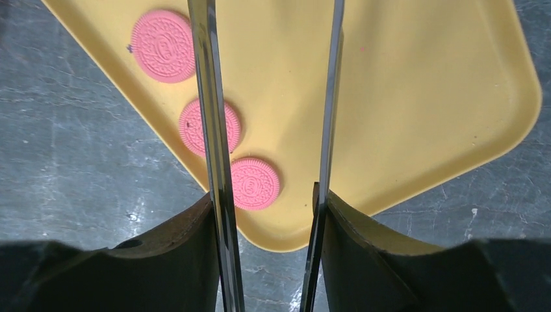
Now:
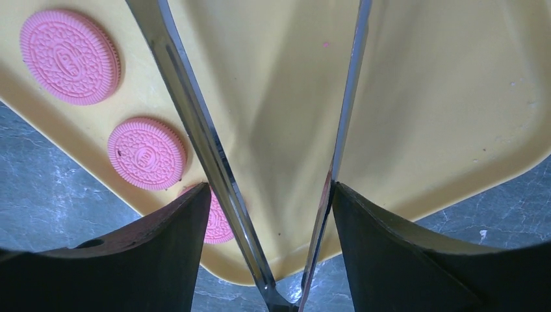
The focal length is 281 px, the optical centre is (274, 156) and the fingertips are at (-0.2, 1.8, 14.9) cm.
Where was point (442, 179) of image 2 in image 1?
[442, 160]
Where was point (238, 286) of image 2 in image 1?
[266, 256]
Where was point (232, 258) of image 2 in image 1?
[263, 227]
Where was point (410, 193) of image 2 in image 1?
[416, 172]
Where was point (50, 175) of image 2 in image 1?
[119, 144]
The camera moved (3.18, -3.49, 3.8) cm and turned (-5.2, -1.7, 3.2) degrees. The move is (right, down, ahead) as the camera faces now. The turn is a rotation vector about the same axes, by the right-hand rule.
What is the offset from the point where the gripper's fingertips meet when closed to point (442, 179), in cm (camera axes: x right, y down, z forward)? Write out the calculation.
Same point in image 1: (442, 160)
Lens distortion: small
Corrected for the turn = (442, 160) rotated by (5.2, 1.7, -3.2) degrees = (454, 124)
Parallax in y = 124 - 179 = -55 px
Pixels from centre = 124 - 156 = -32 px
Depth = (focal length * move down - pixels from centre * move ahead) / parallax = (281 * (-3.49) - (-32) * 3.8) / (-55) = (-980.69 - (-121.6)) / (-55) = -859.09 / (-55) = 15.6 cm
Right of the camera = (x - centre x) * depth / focal length = (442 - 274) * 15.6 / 281 = 9.3 cm
Down from the camera = (y - centre y) * depth / focal length = (179 - 156) * 15.6 / 281 = 1.3 cm
From the fingertips = (right, down, depth) - fingertips = (9.3, 1.3, 15.6) - (-0.2, 1.8, 14.9) = (9.5, -0.5, 0.7) cm
Between the fingers? no
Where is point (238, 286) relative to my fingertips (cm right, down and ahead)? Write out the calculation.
Same point in image 1: (266, 256)
Lens distortion: small
Corrected for the turn = (266, 256) rotated by (5.2, 1.7, -3.2) degrees = (279, 228)
Parallax in y = 228 - 286 = -58 px
Pixels from centre = 228 - 156 = 72 px
Depth = (focal length * move down - pixels from centre * move ahead) / parallax = (281 * (-3.49) - 72 * 3.8) / (-58) = (-980.69 - 273.6) / (-58) = -1254.29 / (-58) = 21.6 cm
Right of the camera = (x - centre x) * depth / focal length = (238 - 274) * 21.6 / 281 = -2.8 cm
Down from the camera = (y - centre y) * depth / focal length = (286 - 156) * 21.6 / 281 = 10.0 cm
From the fingertips = (right, down, depth) - fingertips = (-2.8, 10.0, 21.6) - (-0.2, 1.8, 14.9) = (-2.6, 8.2, 6.7) cm
Between the fingers? no
